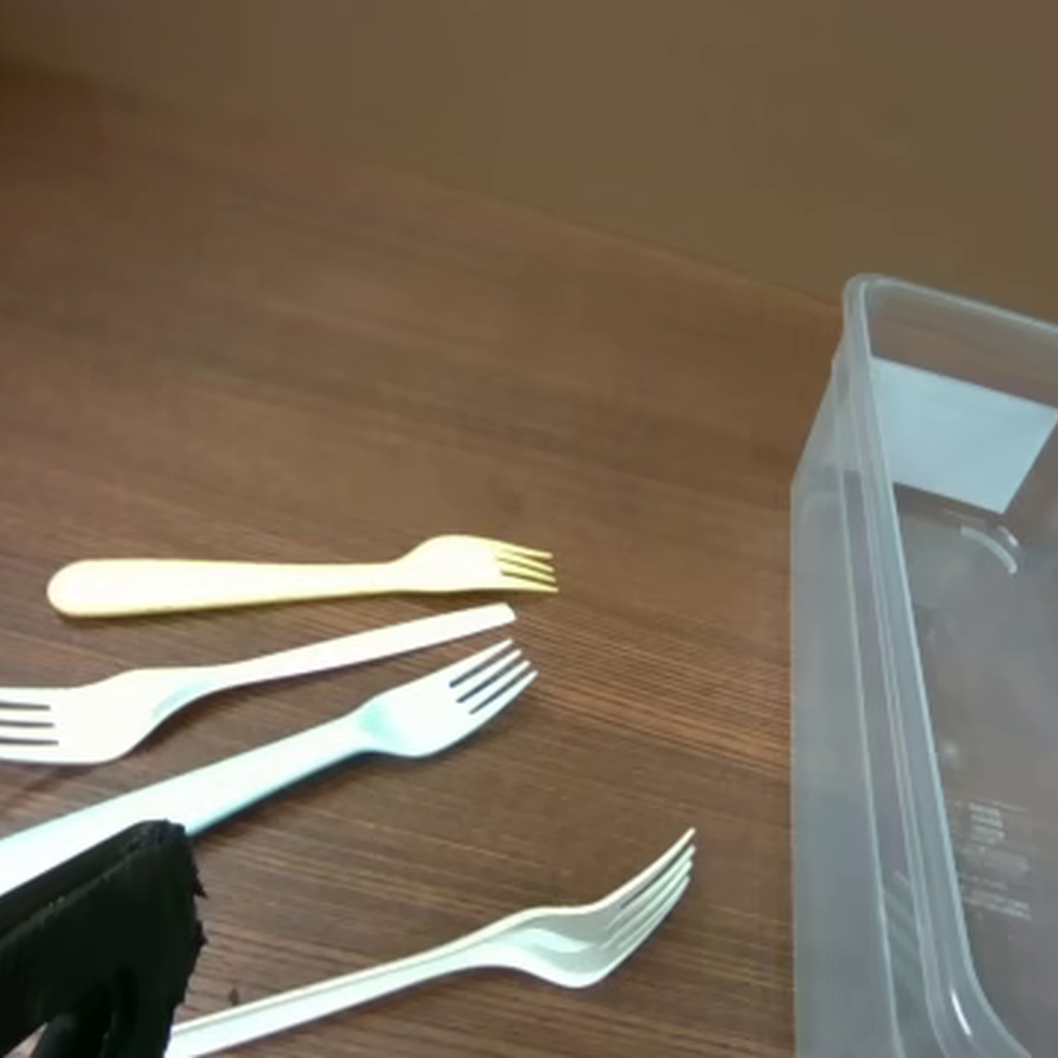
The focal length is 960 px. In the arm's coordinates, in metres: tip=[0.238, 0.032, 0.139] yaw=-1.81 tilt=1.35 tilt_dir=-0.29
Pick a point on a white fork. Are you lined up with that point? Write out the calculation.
White fork: at (415, 718)
Spot straight below the gripper: below the image
Offset right in the image ≈ -0.037 m
Offset up in the image ≈ 0.133 m
Image right, in the arm's axes = (cos(yaw), sin(yaw)) = (cos(-1.81), sin(-1.81)) = (-0.237, -0.972)
Image up, in the arm's axes = (-sin(yaw), cos(yaw)) = (0.972, -0.237)
Move = offset right * image right + offset up * image up = -0.037 * (-0.237, -0.972) + 0.133 * (0.972, -0.237) = (0.138, 0.004) m
Target = tip + move = (0.238, 0.032) + (0.138, 0.004) = (0.376, 0.036) m
Length of the move = sqrt(0.138^2 + 0.004^2) = 0.138 m
Lined up (within 0.02 m)? 0.138 >= 0.02, so no
